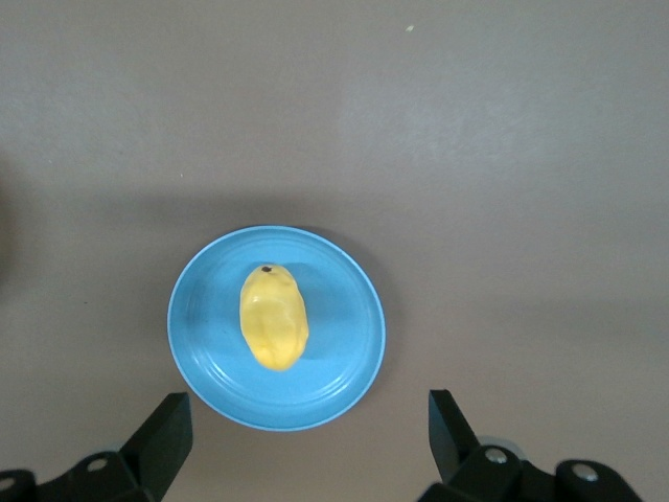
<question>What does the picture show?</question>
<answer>A yellow, lumpy, fruit-like object sits on a round blue plate on a plain greyish surface, with black gripper fingers at the bottom edge.</answer>
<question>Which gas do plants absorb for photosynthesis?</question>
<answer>Plants absorb carbon dioxide for photosynthesis.</answer>
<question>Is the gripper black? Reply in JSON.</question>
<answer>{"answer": "yes"}</answer>
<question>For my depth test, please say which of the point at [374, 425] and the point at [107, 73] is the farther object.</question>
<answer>That would be the point at [374, 425].</answer>
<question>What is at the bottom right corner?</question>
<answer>It is a black gripper finger with metal screws.</answer>
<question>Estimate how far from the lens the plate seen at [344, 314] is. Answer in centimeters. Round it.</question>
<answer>Roughly 37 cm from the viewpoint.</answer>
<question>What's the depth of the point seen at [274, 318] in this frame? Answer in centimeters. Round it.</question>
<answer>Around 32 cm.</answer>
